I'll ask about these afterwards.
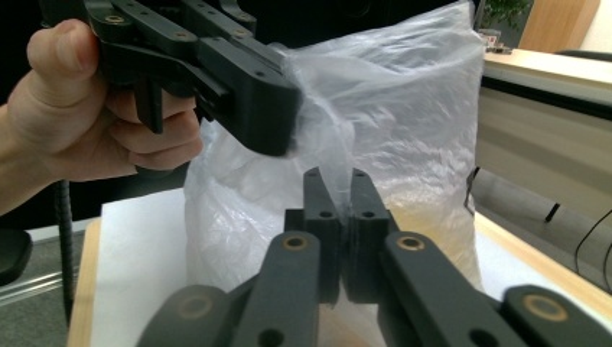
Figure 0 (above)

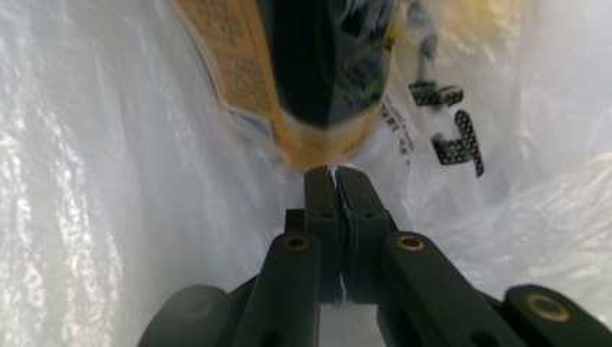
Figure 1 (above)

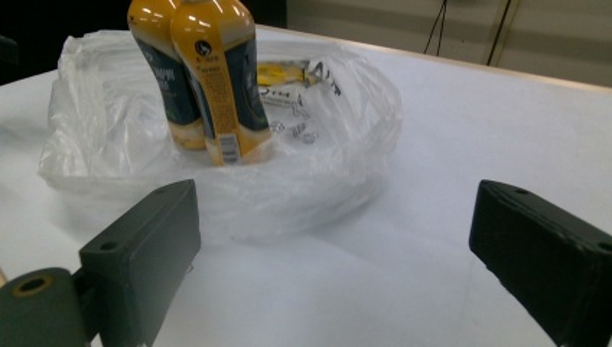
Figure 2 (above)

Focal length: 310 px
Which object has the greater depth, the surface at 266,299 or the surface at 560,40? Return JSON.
{"value": "surface at 560,40"}

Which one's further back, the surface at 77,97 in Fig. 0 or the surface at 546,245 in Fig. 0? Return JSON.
{"value": "surface at 546,245 in Fig. 0"}

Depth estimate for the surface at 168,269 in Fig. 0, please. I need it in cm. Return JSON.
{"value_cm": 38.6}

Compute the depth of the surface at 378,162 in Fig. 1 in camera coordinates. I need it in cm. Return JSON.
{"value_cm": 12.1}

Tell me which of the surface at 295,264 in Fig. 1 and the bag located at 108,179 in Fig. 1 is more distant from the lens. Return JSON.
{"value": "bag located at 108,179 in Fig. 1"}

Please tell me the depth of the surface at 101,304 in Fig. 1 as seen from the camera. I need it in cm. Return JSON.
{"value_cm": 12.3}

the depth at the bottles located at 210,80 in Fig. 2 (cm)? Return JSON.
{"value_cm": 22.6}

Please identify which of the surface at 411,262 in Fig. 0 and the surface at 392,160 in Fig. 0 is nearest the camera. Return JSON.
{"value": "surface at 411,262 in Fig. 0"}

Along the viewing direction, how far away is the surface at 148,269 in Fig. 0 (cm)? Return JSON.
{"value_cm": 38.5}

